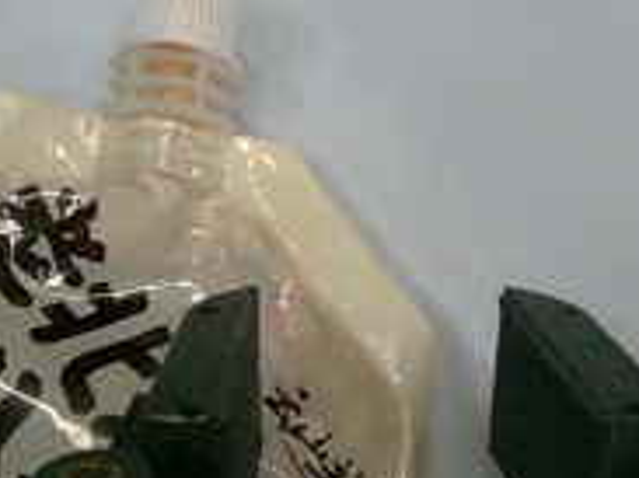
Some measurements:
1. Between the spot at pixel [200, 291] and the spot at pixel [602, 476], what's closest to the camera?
The spot at pixel [602, 476] is in front.
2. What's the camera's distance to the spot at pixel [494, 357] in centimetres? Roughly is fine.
12 centimeters.
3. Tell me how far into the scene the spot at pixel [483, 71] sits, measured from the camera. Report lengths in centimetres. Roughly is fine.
Estimated at 14 centimeters.
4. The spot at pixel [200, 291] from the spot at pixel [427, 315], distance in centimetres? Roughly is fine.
The distance is about 4 centimeters.
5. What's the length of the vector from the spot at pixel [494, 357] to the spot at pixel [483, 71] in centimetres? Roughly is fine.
Roughly 5 centimeters in a straight line.
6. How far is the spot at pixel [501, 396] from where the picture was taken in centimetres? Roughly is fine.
Somewhere near 10 centimeters.
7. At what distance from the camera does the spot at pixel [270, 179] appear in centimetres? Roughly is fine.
12 centimeters, roughly.
